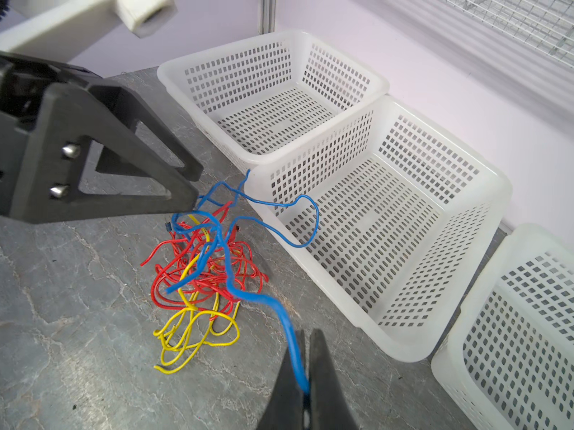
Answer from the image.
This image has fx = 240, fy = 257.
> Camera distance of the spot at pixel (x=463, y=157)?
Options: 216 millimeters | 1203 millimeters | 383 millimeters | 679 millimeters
383 millimeters
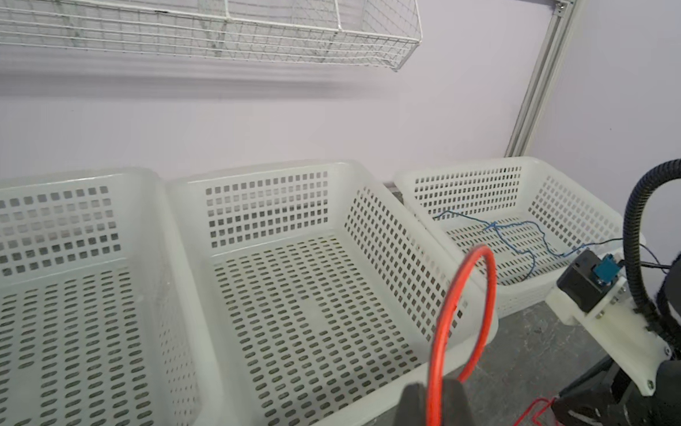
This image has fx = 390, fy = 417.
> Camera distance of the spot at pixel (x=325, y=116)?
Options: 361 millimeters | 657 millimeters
657 millimeters
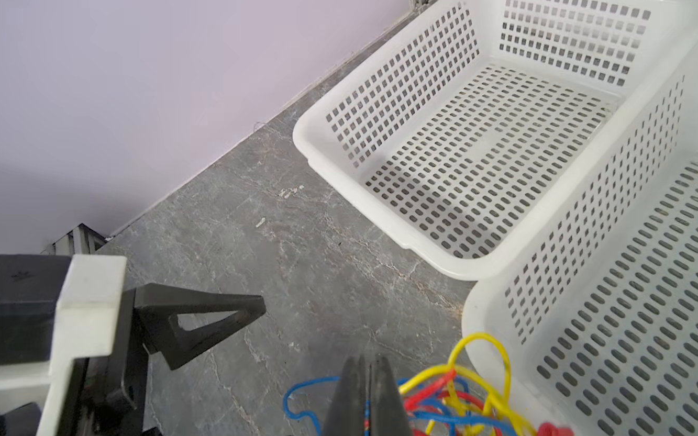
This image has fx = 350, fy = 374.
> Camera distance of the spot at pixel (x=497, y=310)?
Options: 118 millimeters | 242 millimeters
242 millimeters
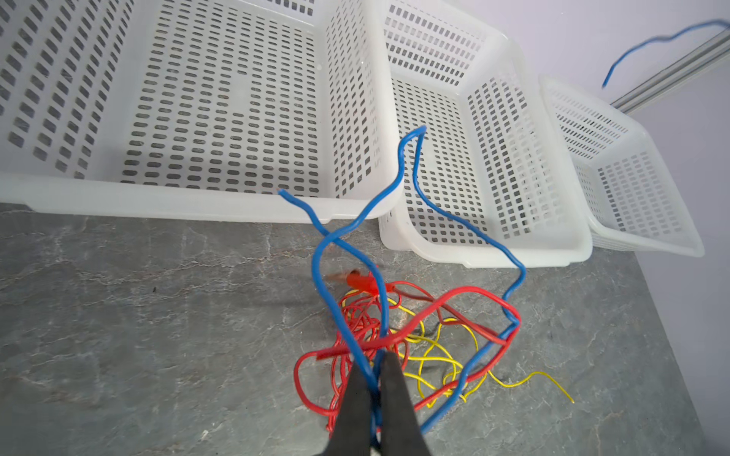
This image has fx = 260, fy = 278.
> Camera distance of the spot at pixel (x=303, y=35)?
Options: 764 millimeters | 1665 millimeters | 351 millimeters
351 millimeters
